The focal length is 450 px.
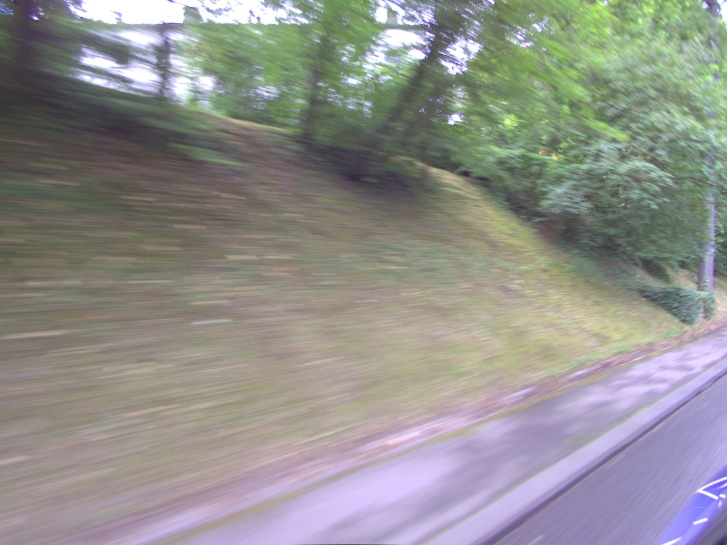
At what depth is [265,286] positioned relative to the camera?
4931 mm

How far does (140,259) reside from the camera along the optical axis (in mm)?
4370

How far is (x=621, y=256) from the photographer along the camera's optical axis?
46.3 feet

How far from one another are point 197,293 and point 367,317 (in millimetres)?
1924

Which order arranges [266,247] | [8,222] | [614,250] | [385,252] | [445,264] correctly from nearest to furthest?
[8,222], [266,247], [385,252], [445,264], [614,250]

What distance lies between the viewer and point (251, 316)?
4382 millimetres

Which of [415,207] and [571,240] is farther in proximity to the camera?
[571,240]

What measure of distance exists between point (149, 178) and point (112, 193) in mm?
753

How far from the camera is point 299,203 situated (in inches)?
279

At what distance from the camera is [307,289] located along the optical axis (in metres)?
5.23

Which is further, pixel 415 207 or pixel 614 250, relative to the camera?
pixel 614 250

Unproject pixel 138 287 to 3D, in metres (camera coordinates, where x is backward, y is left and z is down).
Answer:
(-4.11, 2.08, 0.13)

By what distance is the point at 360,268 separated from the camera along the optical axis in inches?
242

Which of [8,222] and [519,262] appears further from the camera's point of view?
[519,262]

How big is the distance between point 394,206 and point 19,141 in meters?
5.99

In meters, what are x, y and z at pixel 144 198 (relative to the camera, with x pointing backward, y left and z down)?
(-5.27, 2.60, -0.85)

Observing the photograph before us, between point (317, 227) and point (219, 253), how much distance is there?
6.09ft

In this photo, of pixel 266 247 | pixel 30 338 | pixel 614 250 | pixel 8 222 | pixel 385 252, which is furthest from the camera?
pixel 614 250

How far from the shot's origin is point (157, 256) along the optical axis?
178 inches

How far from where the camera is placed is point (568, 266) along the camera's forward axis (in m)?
10.6

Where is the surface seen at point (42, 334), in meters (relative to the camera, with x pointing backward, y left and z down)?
(-3.31, 2.40, 0.45)

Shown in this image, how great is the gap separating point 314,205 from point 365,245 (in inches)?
43.5

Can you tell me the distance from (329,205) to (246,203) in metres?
1.60
